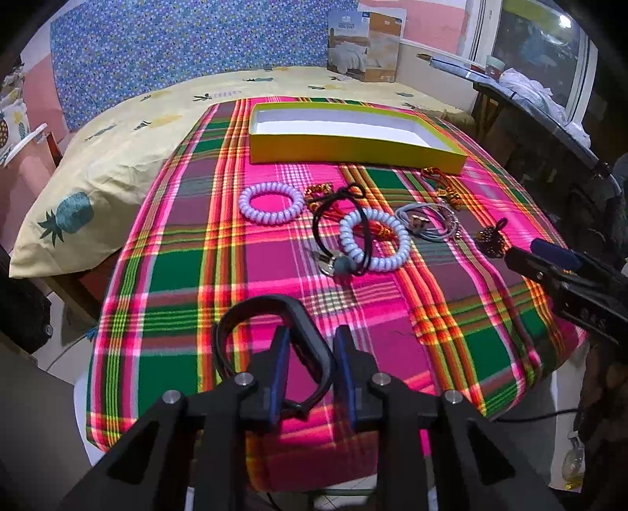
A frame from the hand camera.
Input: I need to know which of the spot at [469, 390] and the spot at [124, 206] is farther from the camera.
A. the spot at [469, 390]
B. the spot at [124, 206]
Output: B
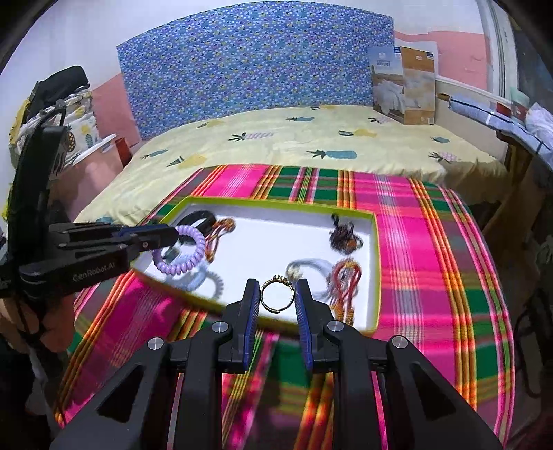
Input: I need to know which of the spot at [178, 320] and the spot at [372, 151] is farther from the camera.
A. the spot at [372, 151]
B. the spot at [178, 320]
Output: A
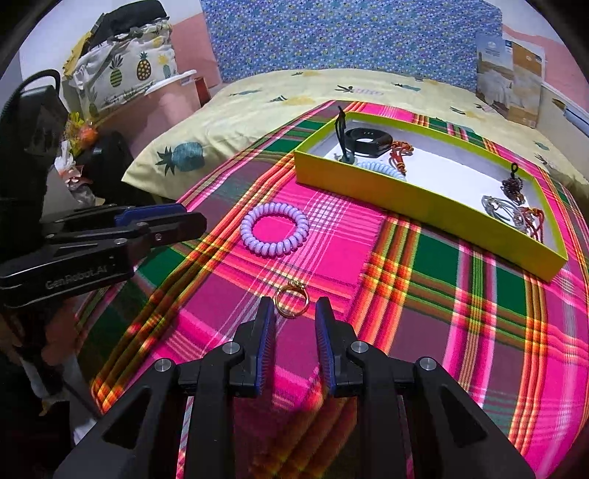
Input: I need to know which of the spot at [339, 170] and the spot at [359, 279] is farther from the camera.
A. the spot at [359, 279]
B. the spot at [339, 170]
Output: B
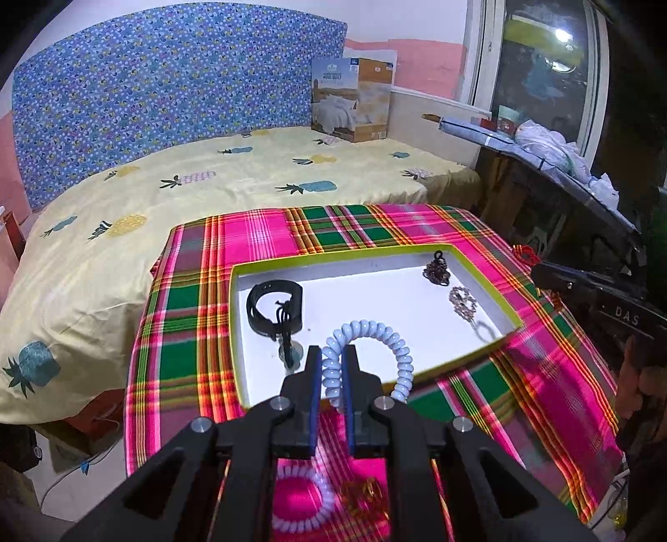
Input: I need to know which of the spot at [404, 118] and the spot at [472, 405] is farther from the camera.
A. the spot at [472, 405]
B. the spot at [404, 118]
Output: B
